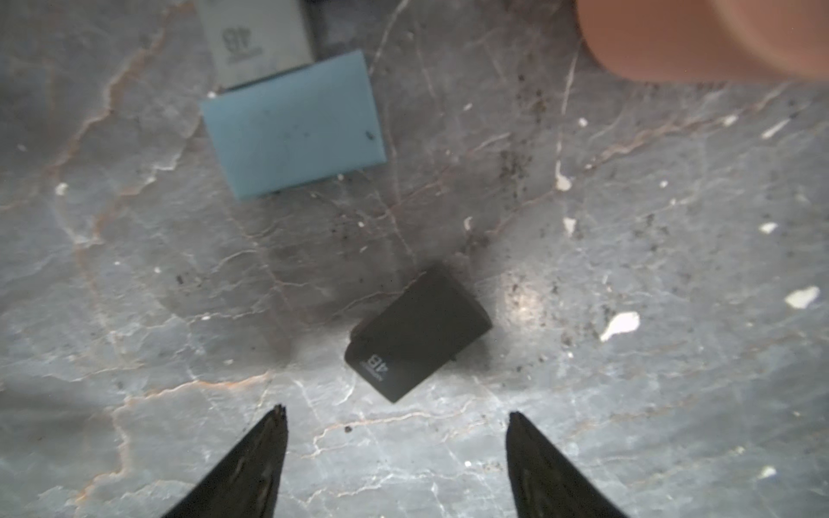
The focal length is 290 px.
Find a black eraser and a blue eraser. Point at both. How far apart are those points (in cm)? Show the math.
Black eraser: at (417, 341), depth ≈ 9.7 cm
Blue eraser: at (294, 125), depth ≈ 7.8 cm
Offset across the image ≈ 6.8 cm
Depth offset = 9.7 − 7.8 = 1.9 cm
Straight-line distance = √(offset across the image² + depth offset²) = √(6.8² + 1.9²) = 7.1 cm
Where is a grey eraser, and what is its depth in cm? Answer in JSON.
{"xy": [256, 36], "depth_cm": 7.2}
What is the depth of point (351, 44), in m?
0.08
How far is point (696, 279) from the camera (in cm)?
9.4
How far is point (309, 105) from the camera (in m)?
0.08
